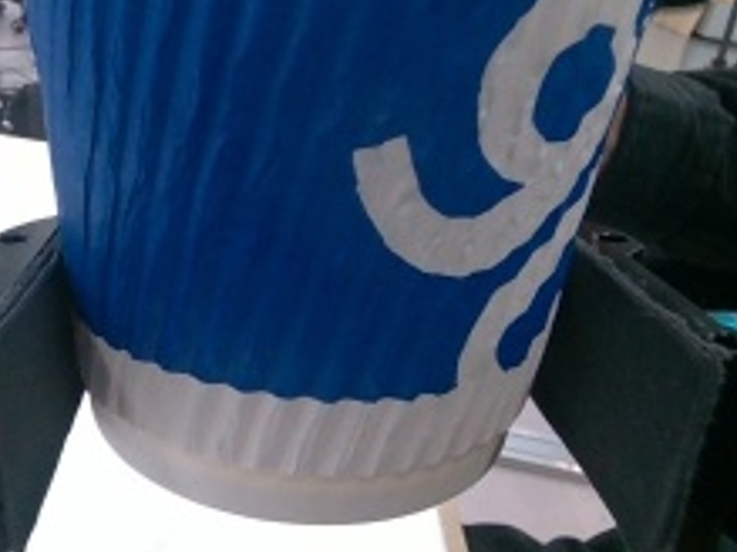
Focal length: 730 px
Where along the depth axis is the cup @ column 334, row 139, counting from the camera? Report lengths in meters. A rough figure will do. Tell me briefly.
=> 0.06m or so.
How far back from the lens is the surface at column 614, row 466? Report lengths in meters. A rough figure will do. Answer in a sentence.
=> The camera is 0.09m from the surface at column 614, row 466.
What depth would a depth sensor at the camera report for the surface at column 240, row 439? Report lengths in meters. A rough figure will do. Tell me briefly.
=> 0.08m or so.
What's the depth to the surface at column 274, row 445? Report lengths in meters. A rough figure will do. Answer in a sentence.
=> It's 0.08m away.
